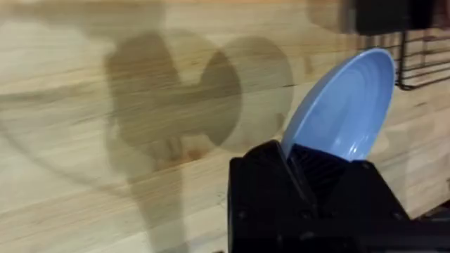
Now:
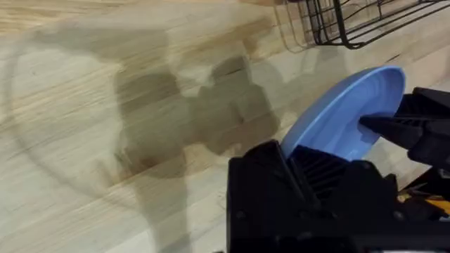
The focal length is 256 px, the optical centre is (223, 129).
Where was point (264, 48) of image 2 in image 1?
[319, 70]
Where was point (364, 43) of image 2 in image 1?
[414, 87]
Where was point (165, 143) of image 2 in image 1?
[215, 139]
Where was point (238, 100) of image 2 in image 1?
[286, 113]
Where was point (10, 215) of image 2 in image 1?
[60, 179]
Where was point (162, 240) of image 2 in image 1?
[188, 233]
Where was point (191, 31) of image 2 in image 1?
[264, 39]
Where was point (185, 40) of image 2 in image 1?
[256, 46]
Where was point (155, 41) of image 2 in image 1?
[231, 41]
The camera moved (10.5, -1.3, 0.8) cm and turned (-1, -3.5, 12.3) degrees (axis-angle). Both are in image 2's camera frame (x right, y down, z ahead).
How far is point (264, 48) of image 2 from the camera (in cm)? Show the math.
In image 1: (319, 70)
Lens distortion: small
Corrected for the turn = (319, 70) rotated by (1, 3.5, -12.3) degrees = (322, 42)
Disparity in x = 322 - 264 = 58 px
Pixels from centre = 322 - 223 = 99 px
Depth = (focal length * move right - pixels from centre * move ahead) / disparity = (256 * 10.5 - 99 * 0.8) / 58 = (2688 - 79.2) / 58 = 2608.8 / 58 = 45.0 cm
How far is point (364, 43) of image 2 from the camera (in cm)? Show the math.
In image 1: (414, 87)
Lens distortion: small
Corrected for the turn = (414, 87) rotated by (1, 3.5, -12.3) degrees = (426, 37)
Disparity in x = 426 - 364 = 62 px
Pixels from centre = 426 - 223 = 203 px
Depth = (focal length * move right - pixels from centre * move ahead) / disparity = (256 * 10.5 - 203 * 0.8) / 62 = (2688 - 162.4) / 62 = 2525.6 / 62 = 40.7 cm
